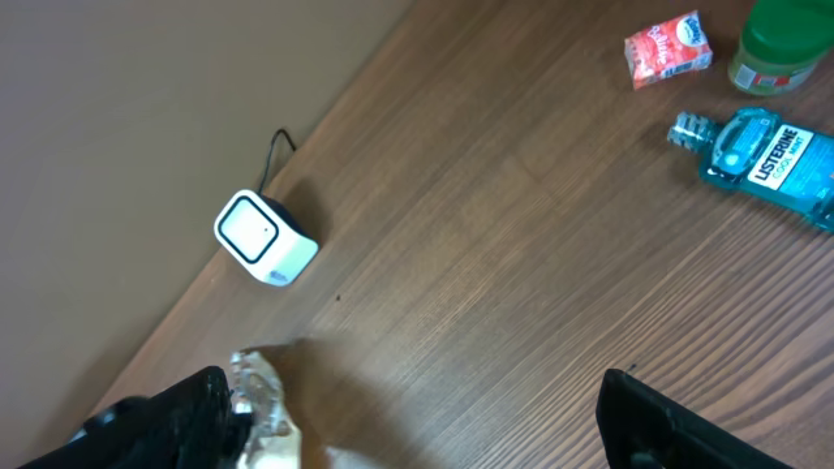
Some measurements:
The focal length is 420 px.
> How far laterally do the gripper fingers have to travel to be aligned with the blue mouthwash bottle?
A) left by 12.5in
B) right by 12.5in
B)
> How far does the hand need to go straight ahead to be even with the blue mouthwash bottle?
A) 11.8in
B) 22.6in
A)
